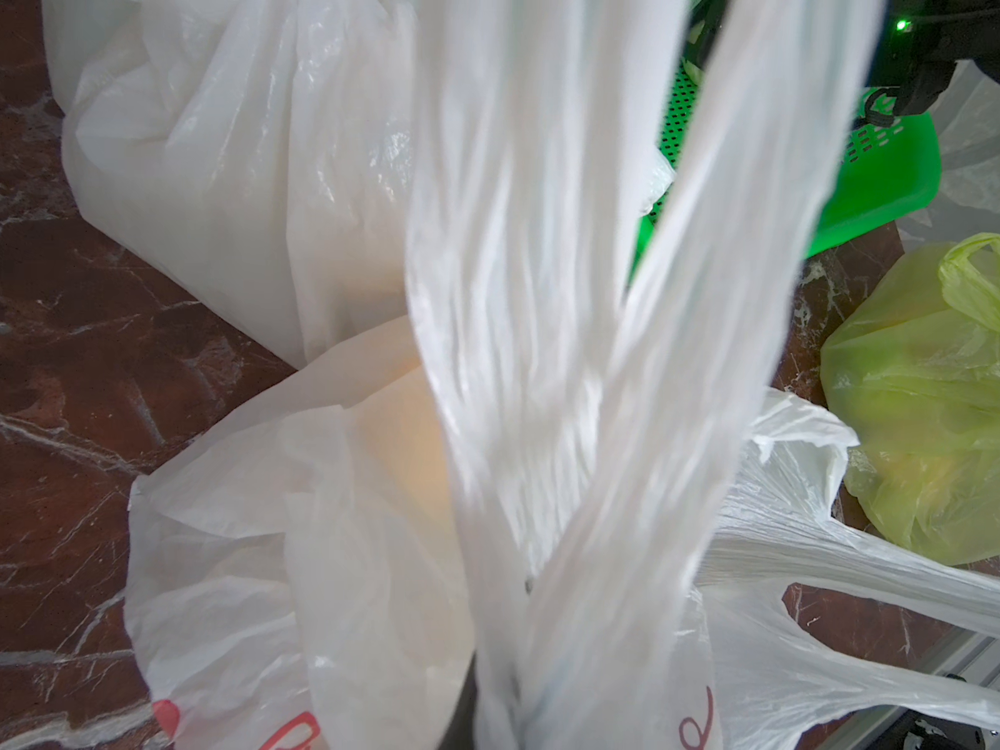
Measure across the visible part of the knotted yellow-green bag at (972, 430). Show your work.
Real size ≈ 25.7 cm
Endpoints: (972, 237), (972, 560)
Size in pixels = 560 - 237 = 323 px
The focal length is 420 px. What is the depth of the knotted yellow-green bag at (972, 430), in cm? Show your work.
Depth = focal length × real size / size in pixels = 420 × 25.7 / 323 = 33.4 cm
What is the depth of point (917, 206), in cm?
37.5
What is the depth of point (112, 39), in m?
0.154
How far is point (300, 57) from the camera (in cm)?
15.9
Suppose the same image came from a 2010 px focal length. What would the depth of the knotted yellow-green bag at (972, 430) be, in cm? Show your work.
Depth = focal length × real size / size in pixels = 2010 × 25.7 / 323 = 159.9 cm
